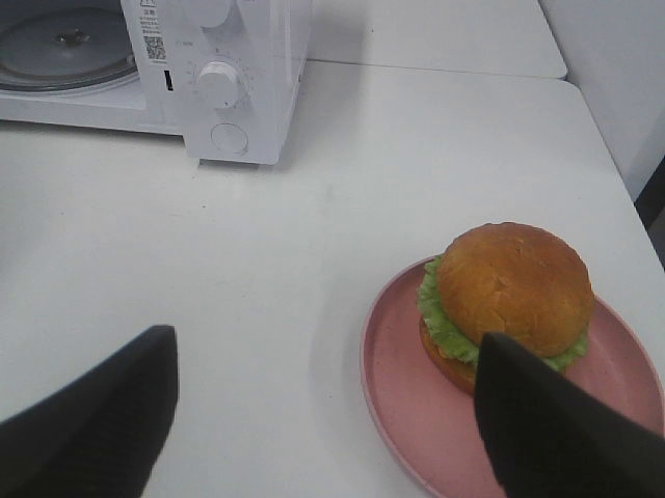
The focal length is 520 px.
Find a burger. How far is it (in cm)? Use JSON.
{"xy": [511, 279], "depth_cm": 31.3}
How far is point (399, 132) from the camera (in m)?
0.579
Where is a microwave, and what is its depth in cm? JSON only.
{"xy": [206, 72], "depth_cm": 43.2}
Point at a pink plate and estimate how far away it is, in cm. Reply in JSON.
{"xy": [423, 415], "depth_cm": 35.3}
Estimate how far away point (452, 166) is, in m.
0.540
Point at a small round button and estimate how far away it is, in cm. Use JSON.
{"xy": [230, 139], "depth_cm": 49.4}
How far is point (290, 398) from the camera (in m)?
0.364
